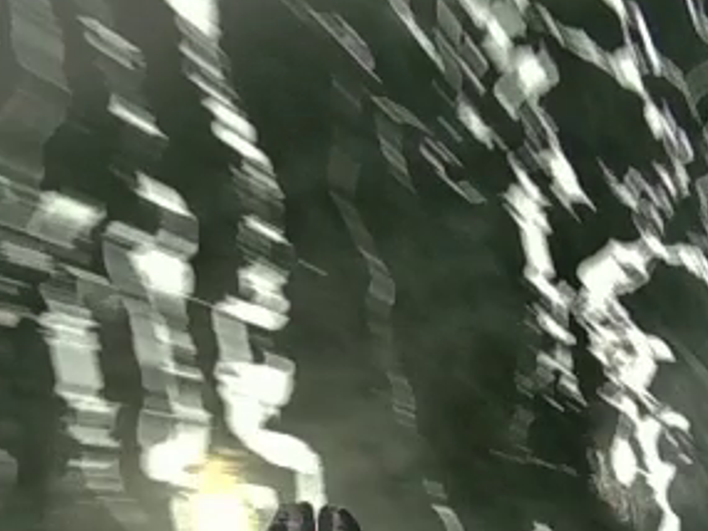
Q1. Work out how far pixel <366, 490> is from the camera's viewpoint.
A1. about 368 mm

Q2. What distance is pixel <222, 348> from the camera at?
A2. about 386 mm

Q3. What's the camera depth reading for pixel <590, 63>?
A3. about 365 mm

